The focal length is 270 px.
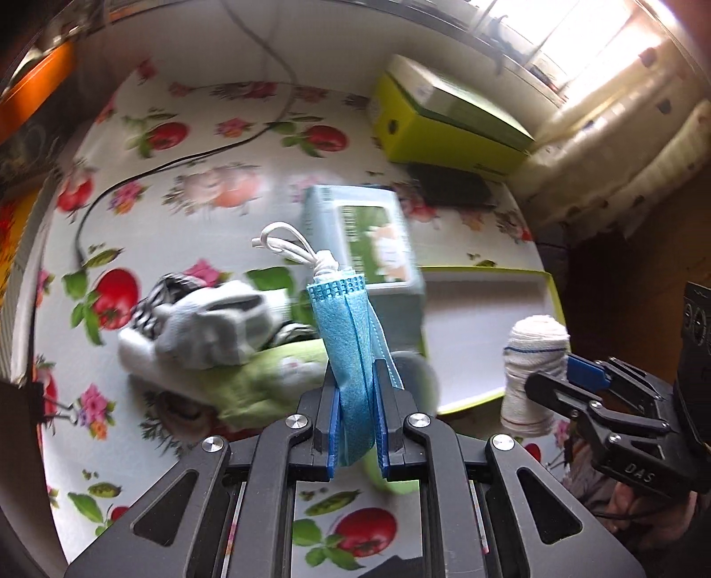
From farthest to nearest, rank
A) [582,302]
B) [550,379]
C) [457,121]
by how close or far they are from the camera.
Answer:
[582,302], [457,121], [550,379]

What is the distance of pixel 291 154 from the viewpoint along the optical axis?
13.01 inches

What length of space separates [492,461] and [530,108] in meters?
0.693

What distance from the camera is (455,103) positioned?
278 millimetres

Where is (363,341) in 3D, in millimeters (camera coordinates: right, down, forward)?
(4, 17, 104)

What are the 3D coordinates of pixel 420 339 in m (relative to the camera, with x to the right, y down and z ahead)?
(0.065, 0.039, 0.257)

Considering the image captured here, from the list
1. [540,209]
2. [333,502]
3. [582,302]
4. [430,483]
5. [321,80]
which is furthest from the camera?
[582,302]

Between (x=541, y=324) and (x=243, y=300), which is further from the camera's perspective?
(x=243, y=300)

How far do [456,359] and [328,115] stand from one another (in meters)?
0.423

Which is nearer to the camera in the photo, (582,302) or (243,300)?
(243,300)

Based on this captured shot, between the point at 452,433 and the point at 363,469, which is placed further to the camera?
the point at 363,469

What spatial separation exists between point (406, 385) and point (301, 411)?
142 mm

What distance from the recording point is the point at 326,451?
0.238 ft

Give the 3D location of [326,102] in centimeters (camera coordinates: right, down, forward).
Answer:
(-4.9, -35.1, 39.9)

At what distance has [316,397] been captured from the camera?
96 mm

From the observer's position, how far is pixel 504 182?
19.21 inches

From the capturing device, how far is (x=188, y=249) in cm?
24.7

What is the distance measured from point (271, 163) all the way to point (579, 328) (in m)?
1.122

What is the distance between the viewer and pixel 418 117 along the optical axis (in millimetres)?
299

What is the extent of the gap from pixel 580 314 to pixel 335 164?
3.312 ft

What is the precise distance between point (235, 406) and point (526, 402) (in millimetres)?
201

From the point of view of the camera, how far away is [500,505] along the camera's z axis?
0.047 m

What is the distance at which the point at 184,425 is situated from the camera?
195 millimetres
